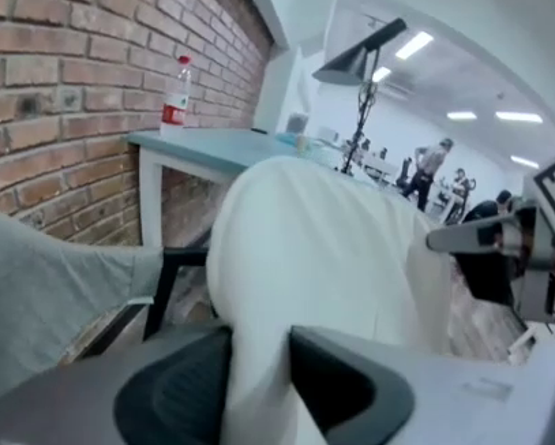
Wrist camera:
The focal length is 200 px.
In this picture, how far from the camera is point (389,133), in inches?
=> 203.7 inches.
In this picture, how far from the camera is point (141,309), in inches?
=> 31.6 inches.
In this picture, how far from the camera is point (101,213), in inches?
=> 18.3 inches.
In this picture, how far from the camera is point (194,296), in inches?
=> 37.8 inches.
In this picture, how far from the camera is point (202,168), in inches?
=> 19.5 inches.
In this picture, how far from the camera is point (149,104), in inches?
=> 19.8 inches.
